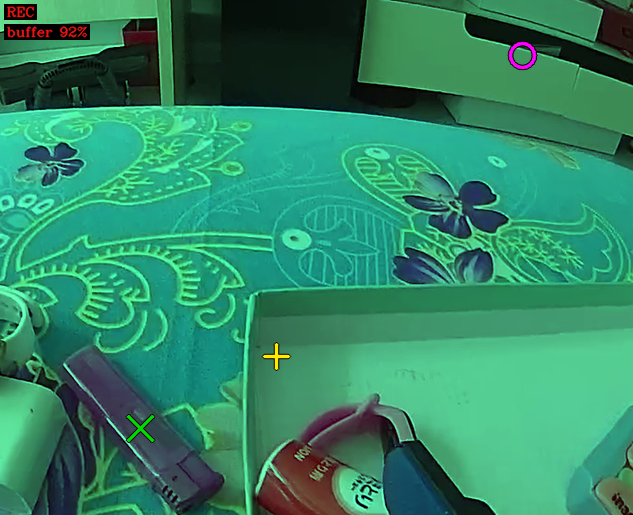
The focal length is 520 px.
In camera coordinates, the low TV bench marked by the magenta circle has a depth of 124.0cm.
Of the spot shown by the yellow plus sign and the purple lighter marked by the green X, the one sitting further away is the spot shown by the yellow plus sign.
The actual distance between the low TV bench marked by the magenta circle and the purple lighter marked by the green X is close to 138.6cm.
